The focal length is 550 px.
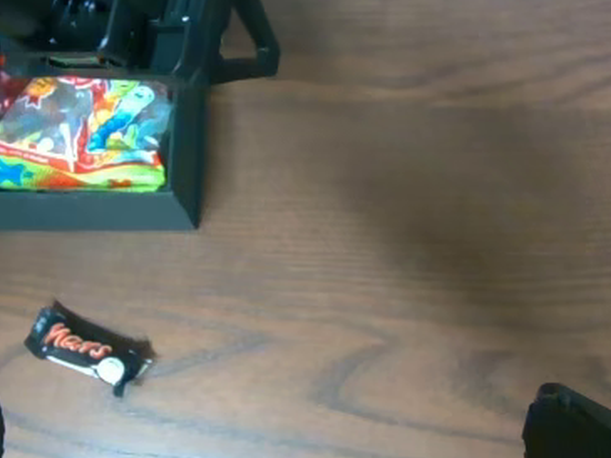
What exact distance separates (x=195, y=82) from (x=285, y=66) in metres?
0.248

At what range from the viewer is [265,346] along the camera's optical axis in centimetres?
36.2

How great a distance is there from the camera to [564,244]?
386 mm

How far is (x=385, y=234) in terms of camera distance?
1.269 feet

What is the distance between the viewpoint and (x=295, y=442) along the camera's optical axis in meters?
0.345

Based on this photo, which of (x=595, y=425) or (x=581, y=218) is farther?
(x=581, y=218)

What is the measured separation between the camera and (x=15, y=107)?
1.071 ft

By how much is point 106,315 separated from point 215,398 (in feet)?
0.313

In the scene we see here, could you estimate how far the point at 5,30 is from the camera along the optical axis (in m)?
0.185

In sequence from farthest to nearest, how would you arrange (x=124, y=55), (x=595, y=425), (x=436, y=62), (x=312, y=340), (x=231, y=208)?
1. (x=436, y=62)
2. (x=231, y=208)
3. (x=312, y=340)
4. (x=124, y=55)
5. (x=595, y=425)

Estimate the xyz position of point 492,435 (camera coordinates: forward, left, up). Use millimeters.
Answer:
(349, -116, -129)

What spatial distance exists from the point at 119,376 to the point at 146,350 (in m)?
0.031

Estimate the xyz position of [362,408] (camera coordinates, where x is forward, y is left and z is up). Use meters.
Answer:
(0.352, -0.036, -0.115)

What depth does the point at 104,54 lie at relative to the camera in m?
0.178

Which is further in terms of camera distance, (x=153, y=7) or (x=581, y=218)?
(x=581, y=218)

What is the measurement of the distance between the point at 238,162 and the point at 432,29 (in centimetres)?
18.8

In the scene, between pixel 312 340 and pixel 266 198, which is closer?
pixel 312 340

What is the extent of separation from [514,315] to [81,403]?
294 millimetres

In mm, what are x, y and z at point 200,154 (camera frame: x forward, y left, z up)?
(394, 78, 55)

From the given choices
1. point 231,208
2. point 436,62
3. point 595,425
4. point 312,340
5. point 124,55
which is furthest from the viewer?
point 436,62

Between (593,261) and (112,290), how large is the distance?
330mm

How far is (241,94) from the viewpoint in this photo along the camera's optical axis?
0.419 meters

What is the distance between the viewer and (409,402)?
354 mm
